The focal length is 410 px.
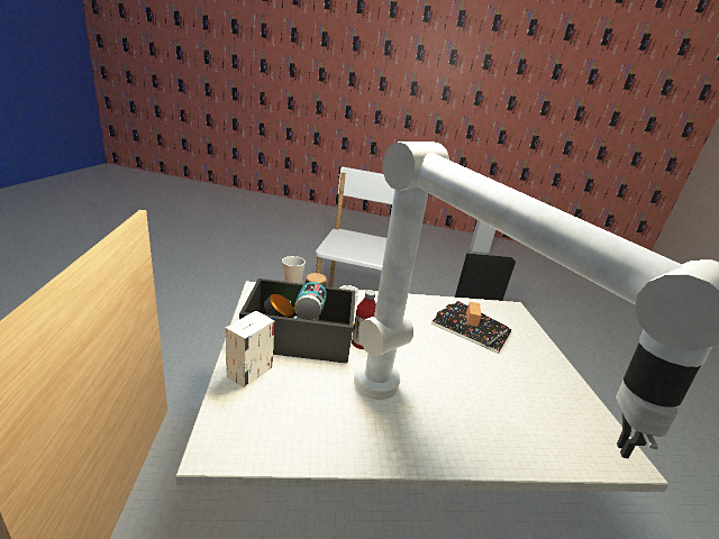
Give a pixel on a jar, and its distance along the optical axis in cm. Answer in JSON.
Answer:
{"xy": [310, 301], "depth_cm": 110.6}

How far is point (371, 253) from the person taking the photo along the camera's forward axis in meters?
2.299

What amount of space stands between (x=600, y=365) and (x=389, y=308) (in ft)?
6.822

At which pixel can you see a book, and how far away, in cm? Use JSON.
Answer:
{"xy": [479, 332], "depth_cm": 128.8}

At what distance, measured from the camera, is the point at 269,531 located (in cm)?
132.7

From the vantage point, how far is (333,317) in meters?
1.280

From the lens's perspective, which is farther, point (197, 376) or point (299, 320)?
point (197, 376)

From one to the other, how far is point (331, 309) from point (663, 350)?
2.934 feet

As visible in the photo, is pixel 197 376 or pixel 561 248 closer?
pixel 561 248

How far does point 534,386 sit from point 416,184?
2.347ft

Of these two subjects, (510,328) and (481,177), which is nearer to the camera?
(481,177)

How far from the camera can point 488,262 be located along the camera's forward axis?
2.426 metres

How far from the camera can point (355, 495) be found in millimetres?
1477

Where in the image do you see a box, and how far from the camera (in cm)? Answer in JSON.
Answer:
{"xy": [249, 348], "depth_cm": 95.1}

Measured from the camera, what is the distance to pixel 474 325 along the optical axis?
1.317 metres

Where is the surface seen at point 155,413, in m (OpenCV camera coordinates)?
(-0.787, 0.557, 1.563)

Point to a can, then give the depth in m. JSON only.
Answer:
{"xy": [279, 307], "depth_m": 1.108}

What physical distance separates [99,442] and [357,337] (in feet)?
2.547

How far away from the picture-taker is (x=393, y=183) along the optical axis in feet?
2.637

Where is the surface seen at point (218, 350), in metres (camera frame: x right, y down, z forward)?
(-0.725, 0.419, 2.082)

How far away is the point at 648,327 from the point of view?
1.631 feet
